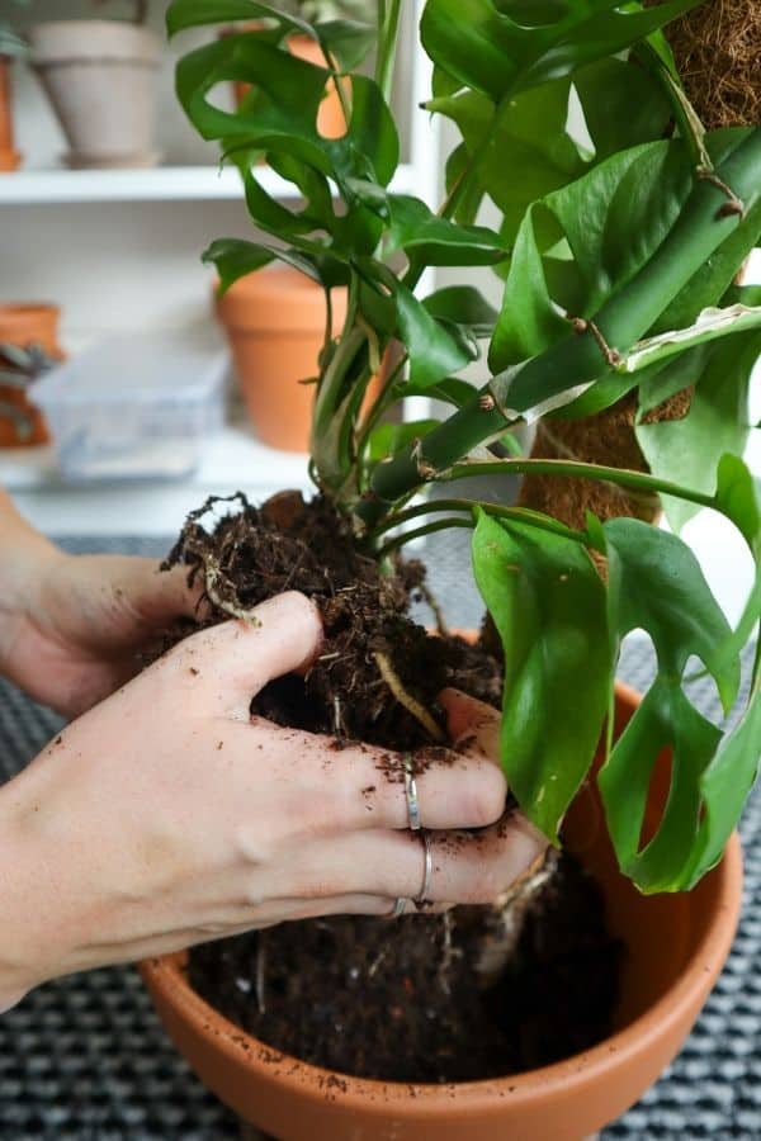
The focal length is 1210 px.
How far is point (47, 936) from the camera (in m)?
0.367
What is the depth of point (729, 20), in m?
0.371
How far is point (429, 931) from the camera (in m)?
0.474
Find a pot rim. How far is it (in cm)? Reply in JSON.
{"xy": [490, 1087], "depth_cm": 38.4}
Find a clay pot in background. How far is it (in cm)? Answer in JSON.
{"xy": [278, 349], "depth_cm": 89.8}
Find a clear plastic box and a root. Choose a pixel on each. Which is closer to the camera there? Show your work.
Clear plastic box: at (135, 407), depth ~ 93.5 cm
Root: at (514, 918), depth ~ 49.2 cm
Depths: 49.2 < 93.5
Closer: root
